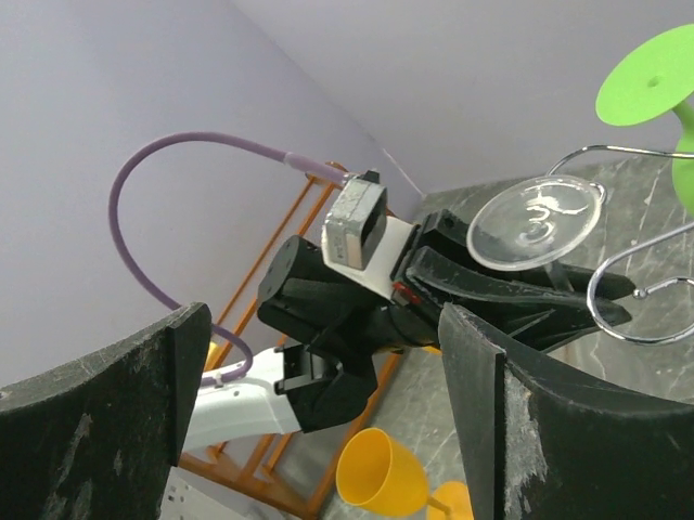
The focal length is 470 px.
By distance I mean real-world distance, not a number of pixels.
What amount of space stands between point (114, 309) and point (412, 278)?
2.100 feet

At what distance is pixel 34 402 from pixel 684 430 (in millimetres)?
87

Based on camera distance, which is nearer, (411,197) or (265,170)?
(265,170)

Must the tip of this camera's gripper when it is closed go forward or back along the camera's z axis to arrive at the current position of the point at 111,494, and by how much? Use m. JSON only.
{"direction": "back", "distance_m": 0.061}

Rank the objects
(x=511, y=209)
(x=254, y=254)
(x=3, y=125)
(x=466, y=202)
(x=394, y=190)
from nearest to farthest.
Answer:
(x=511, y=209)
(x=3, y=125)
(x=254, y=254)
(x=466, y=202)
(x=394, y=190)

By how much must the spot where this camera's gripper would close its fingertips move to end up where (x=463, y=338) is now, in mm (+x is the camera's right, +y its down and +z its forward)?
(37, 2, -29)

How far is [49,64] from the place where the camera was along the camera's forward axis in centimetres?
71.3

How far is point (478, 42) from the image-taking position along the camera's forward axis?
69.1cm

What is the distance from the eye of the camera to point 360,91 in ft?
3.026

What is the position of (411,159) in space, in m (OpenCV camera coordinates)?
(0.141, -0.219, 1.030)

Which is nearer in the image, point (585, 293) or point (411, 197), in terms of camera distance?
point (585, 293)

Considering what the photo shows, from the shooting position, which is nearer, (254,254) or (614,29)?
(614,29)

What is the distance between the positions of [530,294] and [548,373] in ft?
0.643

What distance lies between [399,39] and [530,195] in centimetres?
59.5

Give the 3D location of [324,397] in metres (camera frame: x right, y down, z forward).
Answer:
(-0.018, 0.111, 0.380)

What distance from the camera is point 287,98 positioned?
93.2 cm

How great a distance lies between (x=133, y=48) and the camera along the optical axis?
0.778m

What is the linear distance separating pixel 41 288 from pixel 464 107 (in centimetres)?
74.6

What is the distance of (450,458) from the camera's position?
0.639m

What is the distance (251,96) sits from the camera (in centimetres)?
89.0

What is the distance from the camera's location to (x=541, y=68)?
67.7 cm

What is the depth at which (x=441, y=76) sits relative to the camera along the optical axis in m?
0.784

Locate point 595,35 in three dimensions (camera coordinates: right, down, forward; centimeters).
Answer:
(31.6, -28.6, 59.4)

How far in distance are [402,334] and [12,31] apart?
29.74 inches

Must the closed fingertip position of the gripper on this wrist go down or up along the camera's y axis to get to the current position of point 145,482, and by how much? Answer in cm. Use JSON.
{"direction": "down", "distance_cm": 3.2}

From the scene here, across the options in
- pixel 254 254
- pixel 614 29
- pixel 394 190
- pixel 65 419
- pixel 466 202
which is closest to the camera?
pixel 65 419

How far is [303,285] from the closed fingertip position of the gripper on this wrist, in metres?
0.190
